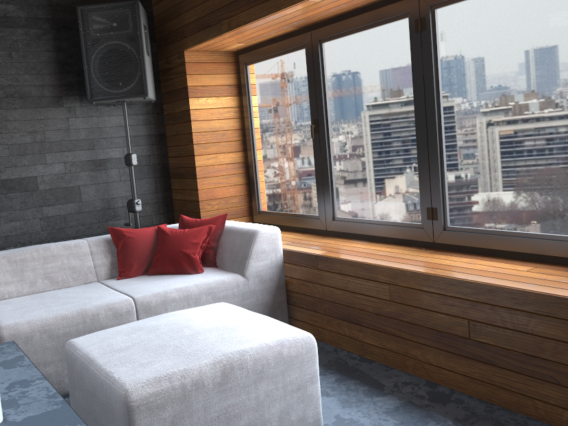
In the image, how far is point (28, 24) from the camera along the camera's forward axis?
14.5 feet

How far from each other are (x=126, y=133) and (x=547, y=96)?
2993 mm

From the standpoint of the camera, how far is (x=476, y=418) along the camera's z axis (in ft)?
8.28

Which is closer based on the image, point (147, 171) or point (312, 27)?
point (312, 27)

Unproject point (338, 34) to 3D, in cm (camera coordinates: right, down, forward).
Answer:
(34, -113, 383)

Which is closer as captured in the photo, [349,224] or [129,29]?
[349,224]

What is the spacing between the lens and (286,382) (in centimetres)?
233

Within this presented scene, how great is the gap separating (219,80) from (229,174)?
75cm

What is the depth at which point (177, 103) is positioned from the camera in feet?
15.8

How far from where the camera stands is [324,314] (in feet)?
11.7

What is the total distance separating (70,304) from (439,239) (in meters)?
2.03

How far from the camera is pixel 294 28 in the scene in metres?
4.09

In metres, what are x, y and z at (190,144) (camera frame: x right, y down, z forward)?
(-0.73, -0.53, 4.73)

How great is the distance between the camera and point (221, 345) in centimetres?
231

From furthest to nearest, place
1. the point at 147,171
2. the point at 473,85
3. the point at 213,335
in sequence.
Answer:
the point at 147,171
the point at 473,85
the point at 213,335

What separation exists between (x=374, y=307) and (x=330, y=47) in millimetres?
1733

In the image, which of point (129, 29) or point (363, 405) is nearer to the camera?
point (363, 405)

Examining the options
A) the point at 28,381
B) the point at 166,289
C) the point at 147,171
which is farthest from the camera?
the point at 147,171

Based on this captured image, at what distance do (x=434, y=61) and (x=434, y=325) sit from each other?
1.39 meters

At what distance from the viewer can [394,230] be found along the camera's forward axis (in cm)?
363

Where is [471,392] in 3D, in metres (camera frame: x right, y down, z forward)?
(0.83, 0.80, 2.73)

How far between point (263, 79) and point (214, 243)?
141cm

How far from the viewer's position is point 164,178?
5.10 meters
